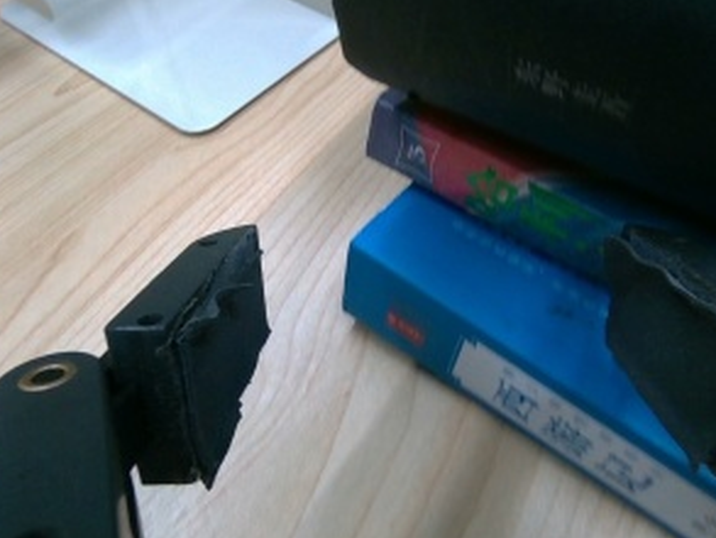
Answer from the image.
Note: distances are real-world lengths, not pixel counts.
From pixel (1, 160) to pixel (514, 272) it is 183 mm.
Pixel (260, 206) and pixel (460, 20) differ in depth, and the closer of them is pixel (460, 20).
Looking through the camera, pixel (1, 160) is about 197 mm away.
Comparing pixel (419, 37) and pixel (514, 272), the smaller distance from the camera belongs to pixel (419, 37).
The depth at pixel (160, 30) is 231 mm.
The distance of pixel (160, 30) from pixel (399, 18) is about 172 mm.
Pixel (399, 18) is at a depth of 95 mm.
